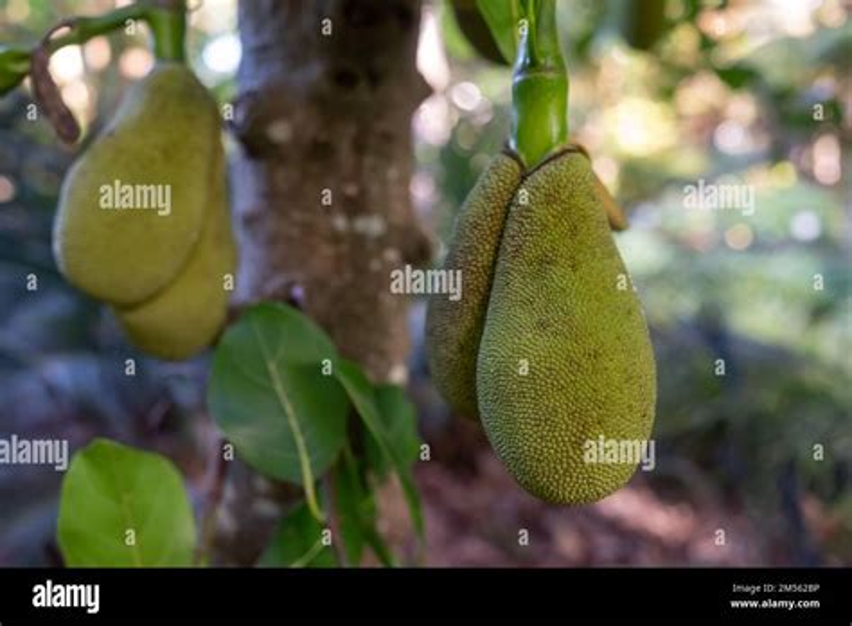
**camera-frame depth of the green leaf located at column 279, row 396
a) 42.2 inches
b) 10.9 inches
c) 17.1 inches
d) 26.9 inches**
a

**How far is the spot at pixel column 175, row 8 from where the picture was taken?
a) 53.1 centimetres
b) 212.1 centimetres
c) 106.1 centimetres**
c

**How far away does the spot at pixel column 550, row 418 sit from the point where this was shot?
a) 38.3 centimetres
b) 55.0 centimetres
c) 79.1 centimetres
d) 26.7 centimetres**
c

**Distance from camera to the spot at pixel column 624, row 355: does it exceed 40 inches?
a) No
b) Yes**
a

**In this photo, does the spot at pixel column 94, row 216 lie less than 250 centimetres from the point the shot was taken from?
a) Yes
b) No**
a

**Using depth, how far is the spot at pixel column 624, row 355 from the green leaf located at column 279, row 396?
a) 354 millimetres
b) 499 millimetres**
a

